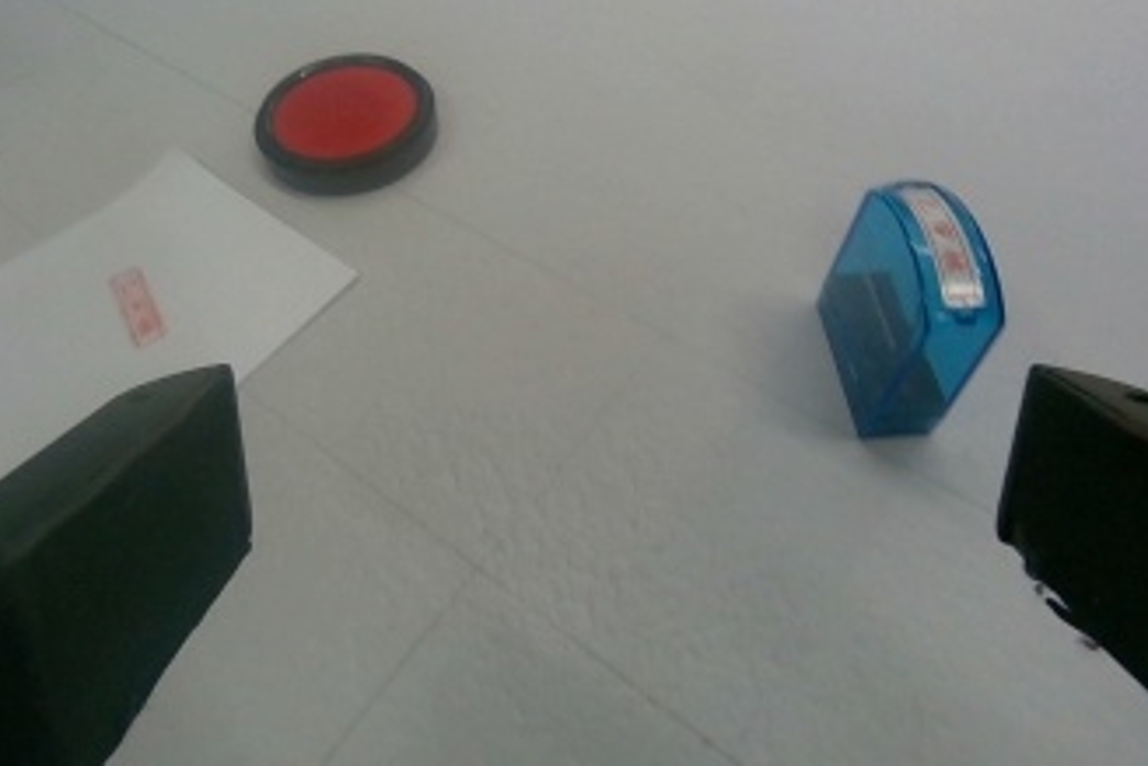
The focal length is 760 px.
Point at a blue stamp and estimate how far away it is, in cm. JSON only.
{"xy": [915, 306], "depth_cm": 18.2}
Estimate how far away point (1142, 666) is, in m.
0.072
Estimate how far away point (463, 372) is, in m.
0.236
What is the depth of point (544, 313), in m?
0.248
